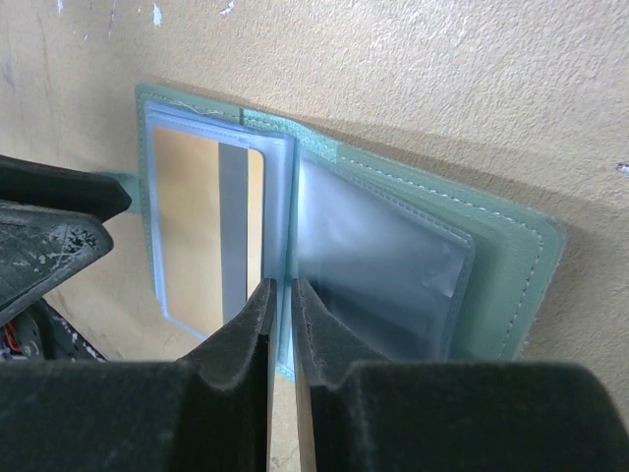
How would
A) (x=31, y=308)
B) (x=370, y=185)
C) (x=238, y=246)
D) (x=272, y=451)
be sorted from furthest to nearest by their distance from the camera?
(x=31, y=308), (x=272, y=451), (x=238, y=246), (x=370, y=185)

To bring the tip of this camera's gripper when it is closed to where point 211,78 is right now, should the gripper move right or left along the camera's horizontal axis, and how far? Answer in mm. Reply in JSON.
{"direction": "left", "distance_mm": 25}

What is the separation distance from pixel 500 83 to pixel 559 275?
0.155ft

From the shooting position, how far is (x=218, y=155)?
0.145m

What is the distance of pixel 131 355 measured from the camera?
0.874 ft

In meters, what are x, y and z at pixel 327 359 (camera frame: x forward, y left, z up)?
(0.079, -0.002, -0.023)

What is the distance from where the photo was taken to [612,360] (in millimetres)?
104

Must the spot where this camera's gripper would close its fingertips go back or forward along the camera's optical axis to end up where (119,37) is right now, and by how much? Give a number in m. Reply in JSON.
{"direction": "forward", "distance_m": 0.022}

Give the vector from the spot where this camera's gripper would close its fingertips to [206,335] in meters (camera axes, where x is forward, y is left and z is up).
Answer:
(0.035, 0.036, -0.026)

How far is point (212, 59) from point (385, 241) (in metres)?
0.086

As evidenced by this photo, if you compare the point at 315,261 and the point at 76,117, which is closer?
the point at 315,261

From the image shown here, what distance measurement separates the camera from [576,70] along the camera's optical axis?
90 millimetres

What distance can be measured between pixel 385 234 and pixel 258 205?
1.74 inches

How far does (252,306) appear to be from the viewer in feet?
0.375

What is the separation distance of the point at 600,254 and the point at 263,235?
0.304 feet

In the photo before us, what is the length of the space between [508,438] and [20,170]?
0.572ft

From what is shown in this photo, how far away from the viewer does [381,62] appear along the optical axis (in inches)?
4.43

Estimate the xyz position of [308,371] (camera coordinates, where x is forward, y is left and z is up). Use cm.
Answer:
(7.3, 0.1, -2.3)

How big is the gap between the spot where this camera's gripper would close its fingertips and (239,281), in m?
0.020

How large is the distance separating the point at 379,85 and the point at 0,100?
26.3 centimetres

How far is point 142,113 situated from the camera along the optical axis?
6.87 inches

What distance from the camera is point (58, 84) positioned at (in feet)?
0.690

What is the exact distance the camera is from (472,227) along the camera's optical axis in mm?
108

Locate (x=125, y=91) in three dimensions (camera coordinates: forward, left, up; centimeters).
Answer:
(17.9, 8.2, 6.2)

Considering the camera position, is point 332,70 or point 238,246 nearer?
point 332,70

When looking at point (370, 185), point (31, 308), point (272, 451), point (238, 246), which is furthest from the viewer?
point (31, 308)

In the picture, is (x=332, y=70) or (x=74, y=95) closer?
(x=332, y=70)
